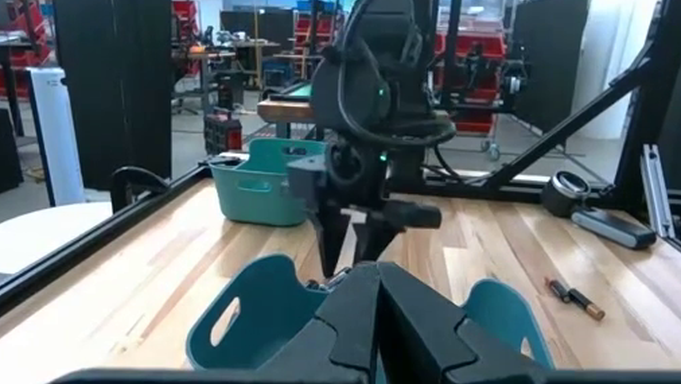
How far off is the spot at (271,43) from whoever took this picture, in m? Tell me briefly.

About 4.81 metres.

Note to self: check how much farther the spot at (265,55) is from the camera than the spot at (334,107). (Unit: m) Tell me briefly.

4.52 metres more distance.

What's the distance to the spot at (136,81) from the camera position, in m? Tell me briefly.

Approximately 2.94 metres.

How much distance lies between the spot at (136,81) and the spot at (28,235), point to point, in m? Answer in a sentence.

It comes to 2.22 metres.

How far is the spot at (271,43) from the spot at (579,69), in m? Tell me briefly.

Looks like 3.26 metres.

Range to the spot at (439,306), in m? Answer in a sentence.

The camera is 0.08 metres from the spot at (439,306).

